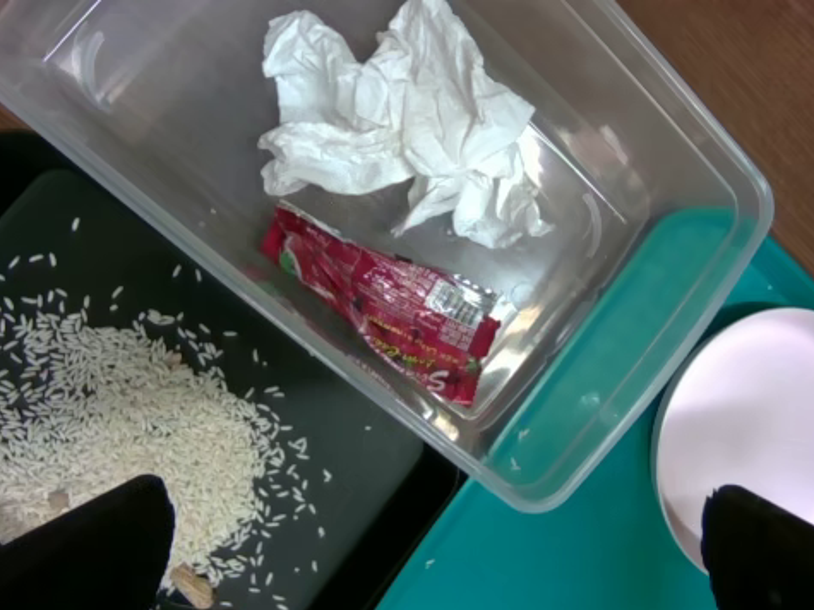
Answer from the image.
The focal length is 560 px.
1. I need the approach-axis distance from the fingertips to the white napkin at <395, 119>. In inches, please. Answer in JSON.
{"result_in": 8.0}
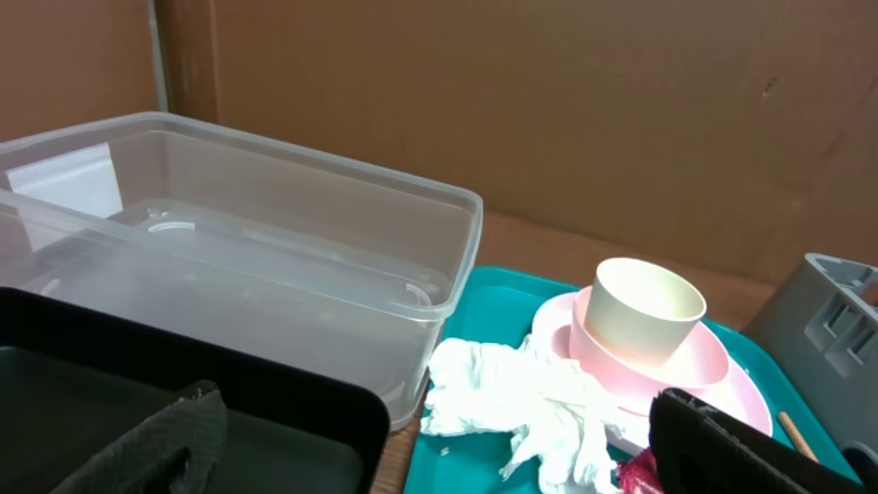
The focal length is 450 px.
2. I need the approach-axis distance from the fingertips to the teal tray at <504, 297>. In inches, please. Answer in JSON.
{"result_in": 12.0}
